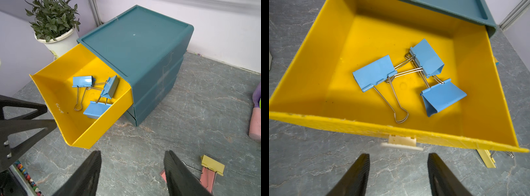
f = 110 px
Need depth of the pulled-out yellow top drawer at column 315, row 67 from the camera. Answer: 10.7 cm.
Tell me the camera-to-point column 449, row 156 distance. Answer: 28.2 cm.
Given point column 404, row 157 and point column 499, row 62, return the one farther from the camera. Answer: Point column 499, row 62.
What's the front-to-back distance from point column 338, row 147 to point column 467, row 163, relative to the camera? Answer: 4.7 cm.
